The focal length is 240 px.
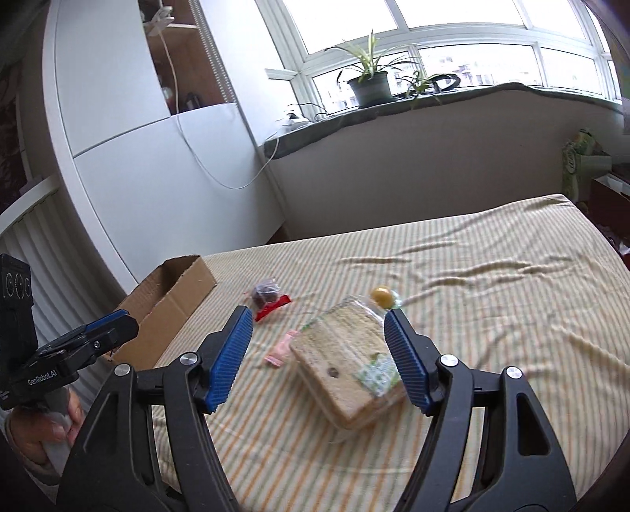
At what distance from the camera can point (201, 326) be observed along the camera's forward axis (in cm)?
31.9

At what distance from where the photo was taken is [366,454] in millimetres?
122

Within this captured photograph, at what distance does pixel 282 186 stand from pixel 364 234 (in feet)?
1.837

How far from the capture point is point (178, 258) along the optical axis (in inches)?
17.02

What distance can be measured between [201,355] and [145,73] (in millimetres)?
717

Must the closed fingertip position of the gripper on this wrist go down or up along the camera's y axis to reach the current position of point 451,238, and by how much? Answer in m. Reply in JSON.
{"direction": "up", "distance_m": 0.051}

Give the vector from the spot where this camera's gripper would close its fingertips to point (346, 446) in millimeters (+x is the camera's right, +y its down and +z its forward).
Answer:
(21, 107, 3)

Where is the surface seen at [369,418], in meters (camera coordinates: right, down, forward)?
(0.037, 0.116, 0.133)

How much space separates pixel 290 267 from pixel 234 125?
612 mm

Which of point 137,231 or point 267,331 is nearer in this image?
point 267,331

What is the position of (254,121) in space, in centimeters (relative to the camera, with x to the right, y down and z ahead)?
(-23.1, -47.9, 80.3)

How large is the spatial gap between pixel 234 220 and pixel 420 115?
634 millimetres

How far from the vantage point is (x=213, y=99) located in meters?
0.695

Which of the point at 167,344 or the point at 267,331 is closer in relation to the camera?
the point at 267,331

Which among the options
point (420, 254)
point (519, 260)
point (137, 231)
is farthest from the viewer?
point (137, 231)

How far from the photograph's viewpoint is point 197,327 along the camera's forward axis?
12.62 inches

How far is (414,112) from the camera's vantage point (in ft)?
1.879

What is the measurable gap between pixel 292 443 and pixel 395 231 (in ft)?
1.023

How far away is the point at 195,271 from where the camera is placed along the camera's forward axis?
373mm

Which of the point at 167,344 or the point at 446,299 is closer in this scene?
the point at 446,299

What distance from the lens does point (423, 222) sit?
1.149 ft

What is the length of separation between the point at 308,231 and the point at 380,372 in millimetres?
812

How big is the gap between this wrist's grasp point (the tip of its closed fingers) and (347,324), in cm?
7.3

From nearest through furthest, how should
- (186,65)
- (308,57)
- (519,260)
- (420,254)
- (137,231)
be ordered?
(519,260) < (420,254) < (137,231) < (186,65) < (308,57)

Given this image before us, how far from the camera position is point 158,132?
46.3 cm

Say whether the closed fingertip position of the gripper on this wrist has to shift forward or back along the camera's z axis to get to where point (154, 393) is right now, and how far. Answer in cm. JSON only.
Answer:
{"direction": "back", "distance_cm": 7.3}

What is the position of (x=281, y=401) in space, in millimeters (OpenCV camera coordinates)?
(-31, 136, 184)
